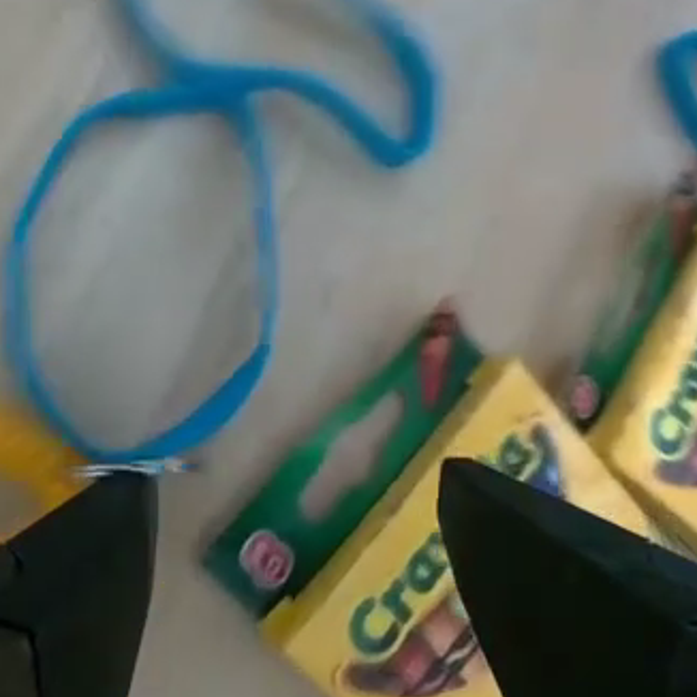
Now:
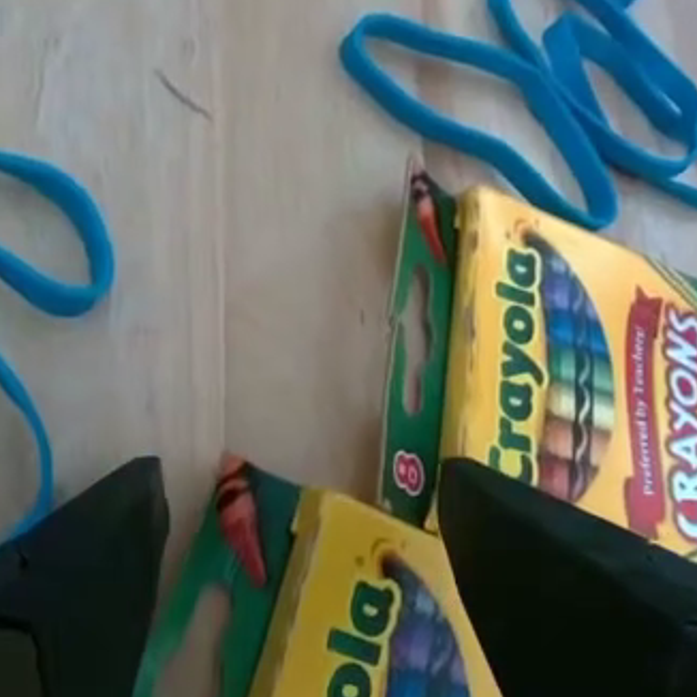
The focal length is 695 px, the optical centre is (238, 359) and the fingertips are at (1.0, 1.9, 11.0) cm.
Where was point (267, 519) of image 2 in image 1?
[452, 366]
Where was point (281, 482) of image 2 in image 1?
[471, 346]
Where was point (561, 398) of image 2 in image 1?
out of view
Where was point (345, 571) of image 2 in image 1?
[504, 421]
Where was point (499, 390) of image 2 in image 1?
[683, 368]
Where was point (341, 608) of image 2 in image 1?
[492, 444]
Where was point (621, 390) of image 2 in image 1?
out of view
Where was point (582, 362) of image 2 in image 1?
out of view
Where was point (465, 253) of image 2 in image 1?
out of view
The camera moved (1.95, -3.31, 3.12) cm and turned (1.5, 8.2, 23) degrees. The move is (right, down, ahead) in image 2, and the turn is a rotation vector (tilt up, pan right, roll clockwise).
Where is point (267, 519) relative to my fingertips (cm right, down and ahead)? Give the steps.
In image 1: (452, 366)
Lens distortion: small
With the camera's turn undone = (452, 366) rotated by (-1.5, -8.2, -23) degrees = (339, 321)
Parallax in y = 321 - 519 = -198 px
Pixels from centre = 321 - 359 = -38 px
Depth = (focal length * move down - pixels from centre * move ahead) / parallax = (695 * (-3.31) - (-38) * 3.12) / (-198) = (-2300.45 - (-118.56)) / (-198) = -2181.89 / (-198) = 11.0 cm
Right of the camera = (x - centre x) * depth / focal length = (267 - 238) * 11.0 / 695 = 0.5 cm
Down from the camera = (y - centre y) * depth / focal length = (519 - 359) * 11.0 / 695 = 2.5 cm
Offset = (right, down, depth) - fingertips = (0.5, 2.5, 11.0) - (1.0, 1.9, 11.0) = (-0.5, 0.6, 0.0) cm
If I closed now, would that point be between the fingertips? yes
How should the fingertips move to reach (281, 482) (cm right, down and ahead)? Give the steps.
In image 1: (471, 346)
Lens distortion: small
With the camera's turn undone = (471, 346) rotated by (-1.5, -8.2, -23) degrees = (348, 296)
Parallax in y = 296 - 482 = -186 px
Pixels from centre = 296 - 359 = -63 px
Depth = (focal length * move down - pixels from centre * move ahead) / parallax = (695 * (-3.31) - (-63) * 3.12) / (-186) = (-2300.45 - (-196.56)) / (-186) = -2103.89 / (-186) = 11.3 cm
Right of the camera = (x - centre x) * depth / focal length = (281 - 238) * 11.3 / 695 = 0.7 cm
Down from the camera = (y - centre y) * depth / focal length = (482 - 359) * 11.3 / 695 = 2.0 cm
Offset = (right, down, depth) - fingertips = (0.7, 2.0, 11.3) - (1.0, 1.9, 11.0) = (-0.3, 0.1, 0.3) cm
If I closed now, would that point be between the fingertips? yes
